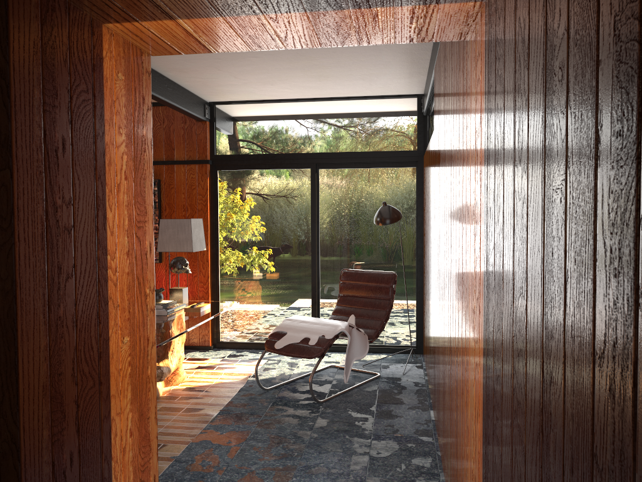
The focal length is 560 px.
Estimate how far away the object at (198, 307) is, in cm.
447.3
